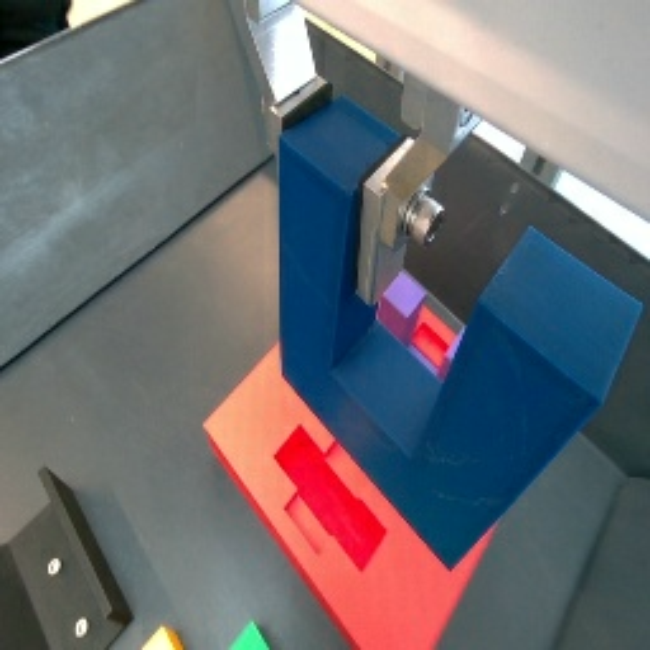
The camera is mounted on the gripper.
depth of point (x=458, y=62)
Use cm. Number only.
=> 7.0
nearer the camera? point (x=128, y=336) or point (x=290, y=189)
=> point (x=290, y=189)
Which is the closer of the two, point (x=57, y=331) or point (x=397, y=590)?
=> point (x=397, y=590)
